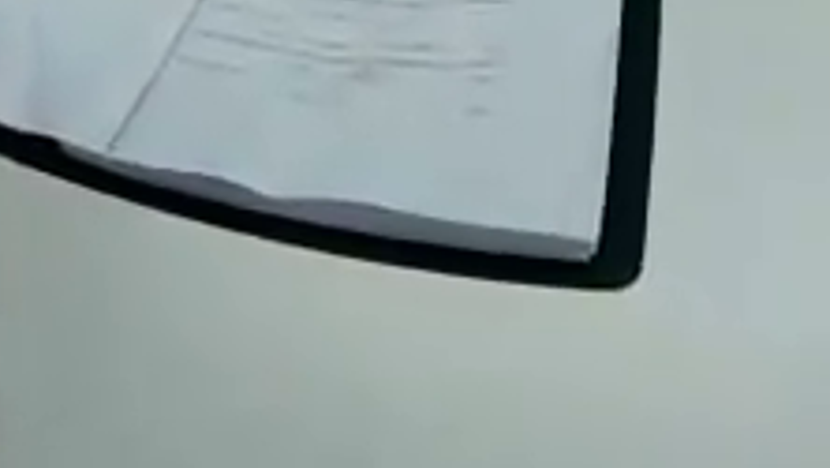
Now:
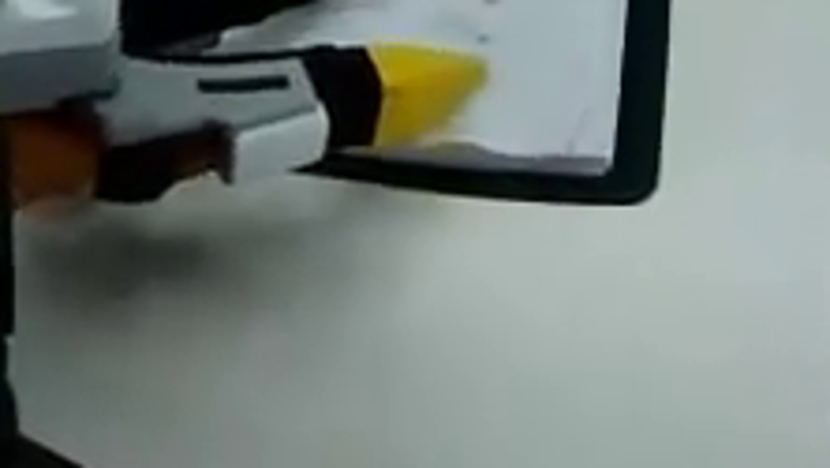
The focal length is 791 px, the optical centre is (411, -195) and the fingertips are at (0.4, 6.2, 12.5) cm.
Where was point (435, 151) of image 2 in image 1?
[421, 227]
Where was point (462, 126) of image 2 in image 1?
[450, 201]
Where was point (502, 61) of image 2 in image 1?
[492, 139]
